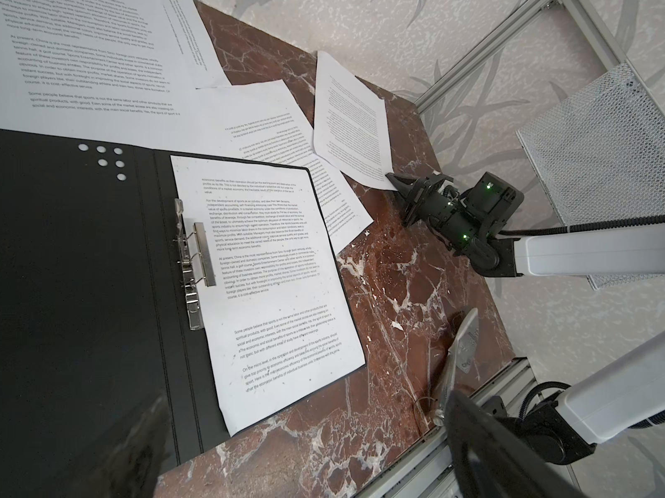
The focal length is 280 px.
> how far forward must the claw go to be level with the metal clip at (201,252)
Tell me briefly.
Close to 202 mm.
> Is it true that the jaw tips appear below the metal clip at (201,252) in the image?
Yes.
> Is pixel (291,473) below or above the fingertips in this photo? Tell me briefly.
Pixel (291,473) appears below the fingertips in the photo.
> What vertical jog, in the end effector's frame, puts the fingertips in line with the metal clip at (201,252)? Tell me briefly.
It's 48 mm down.
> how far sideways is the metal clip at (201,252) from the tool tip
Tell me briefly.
Should be 107 mm to the left.
